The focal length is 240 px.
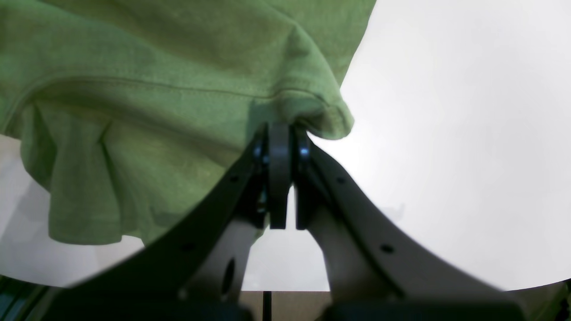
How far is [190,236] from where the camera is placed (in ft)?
0.195
